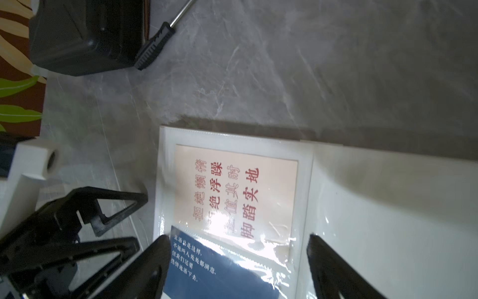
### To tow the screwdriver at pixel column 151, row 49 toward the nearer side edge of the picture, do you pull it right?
no

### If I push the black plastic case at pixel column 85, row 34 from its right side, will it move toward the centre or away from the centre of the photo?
away from the centre

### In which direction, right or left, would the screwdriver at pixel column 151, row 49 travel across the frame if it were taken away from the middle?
left

